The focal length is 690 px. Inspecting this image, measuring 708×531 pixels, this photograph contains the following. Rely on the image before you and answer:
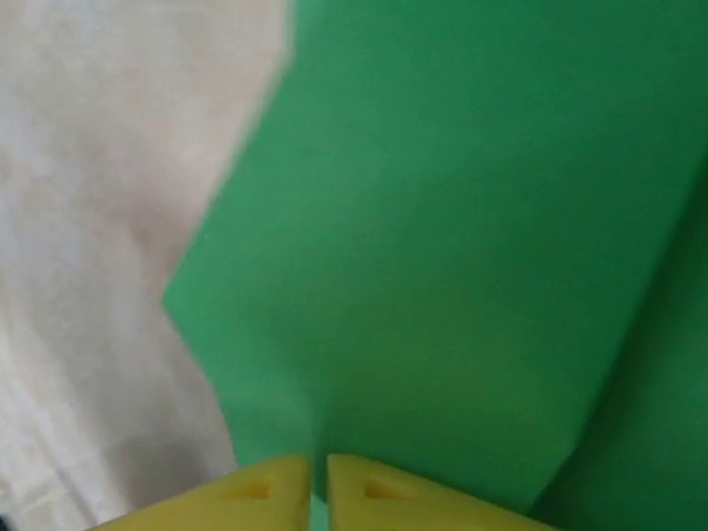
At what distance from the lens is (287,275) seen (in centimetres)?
9.9

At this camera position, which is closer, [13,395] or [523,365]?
[523,365]

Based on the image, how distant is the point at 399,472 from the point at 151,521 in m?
0.03

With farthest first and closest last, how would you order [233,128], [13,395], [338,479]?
[13,395] → [233,128] → [338,479]

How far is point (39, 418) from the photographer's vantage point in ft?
0.78

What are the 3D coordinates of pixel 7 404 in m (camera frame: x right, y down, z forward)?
(-0.138, 0.055, 0.268)

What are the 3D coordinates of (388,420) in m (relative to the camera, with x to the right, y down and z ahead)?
(0.004, 0.020, 0.092)

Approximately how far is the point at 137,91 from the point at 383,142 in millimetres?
75

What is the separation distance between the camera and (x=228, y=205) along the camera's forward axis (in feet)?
0.35

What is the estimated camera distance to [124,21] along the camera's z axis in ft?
0.44

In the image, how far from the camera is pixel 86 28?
0.485 ft

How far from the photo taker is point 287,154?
95mm

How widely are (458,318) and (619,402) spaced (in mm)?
19

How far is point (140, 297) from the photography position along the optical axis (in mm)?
155

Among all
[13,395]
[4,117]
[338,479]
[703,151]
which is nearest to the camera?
[703,151]

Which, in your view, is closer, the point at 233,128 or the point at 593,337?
the point at 593,337

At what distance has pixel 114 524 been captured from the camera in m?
0.07

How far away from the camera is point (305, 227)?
0.09 m

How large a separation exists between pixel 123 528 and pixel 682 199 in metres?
0.06

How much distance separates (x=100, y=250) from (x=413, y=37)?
11.6 cm

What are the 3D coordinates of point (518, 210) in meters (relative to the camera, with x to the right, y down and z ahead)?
(0.017, -0.006, 0.073)

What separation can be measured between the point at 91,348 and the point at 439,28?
5.70 inches

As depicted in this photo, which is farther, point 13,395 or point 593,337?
point 13,395
